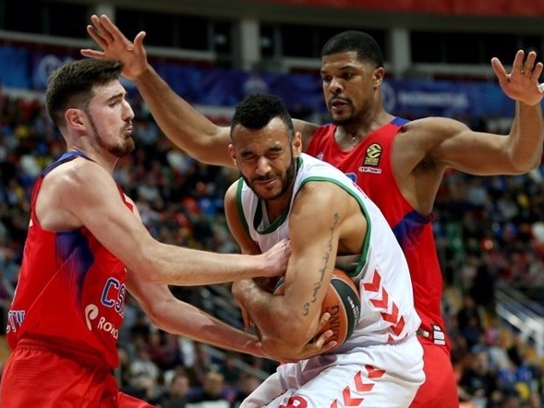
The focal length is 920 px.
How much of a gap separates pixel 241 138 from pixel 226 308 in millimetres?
10411

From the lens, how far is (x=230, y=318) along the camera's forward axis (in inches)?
559

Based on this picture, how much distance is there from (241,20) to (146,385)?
1610 centimetres

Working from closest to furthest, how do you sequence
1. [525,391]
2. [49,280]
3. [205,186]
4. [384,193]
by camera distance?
1. [49,280]
2. [384,193]
3. [525,391]
4. [205,186]

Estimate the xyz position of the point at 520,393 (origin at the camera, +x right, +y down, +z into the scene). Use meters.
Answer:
(4.17, 3.18, 15.37)

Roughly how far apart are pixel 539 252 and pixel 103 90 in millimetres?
17031

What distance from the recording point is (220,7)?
24541 mm

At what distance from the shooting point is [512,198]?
72.1 feet

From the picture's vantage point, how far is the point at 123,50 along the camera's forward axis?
5.59m

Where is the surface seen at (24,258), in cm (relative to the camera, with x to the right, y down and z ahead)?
(-115, 25, 428)

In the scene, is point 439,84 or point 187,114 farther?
point 439,84

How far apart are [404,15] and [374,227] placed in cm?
2252

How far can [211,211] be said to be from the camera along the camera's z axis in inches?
702

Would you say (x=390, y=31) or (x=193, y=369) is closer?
(x=193, y=369)

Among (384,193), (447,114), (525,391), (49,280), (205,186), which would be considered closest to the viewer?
(49,280)

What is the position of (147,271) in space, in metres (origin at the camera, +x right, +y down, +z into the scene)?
(-0.55, 0.30, 4.07)

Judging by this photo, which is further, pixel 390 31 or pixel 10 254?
pixel 390 31

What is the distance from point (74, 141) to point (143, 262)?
0.72 m

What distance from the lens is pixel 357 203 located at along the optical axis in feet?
13.6

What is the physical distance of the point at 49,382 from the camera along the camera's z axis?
13.2 ft

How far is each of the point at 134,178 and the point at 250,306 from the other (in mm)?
13563

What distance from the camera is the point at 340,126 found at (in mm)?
5318

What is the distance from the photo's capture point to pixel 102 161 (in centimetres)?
433
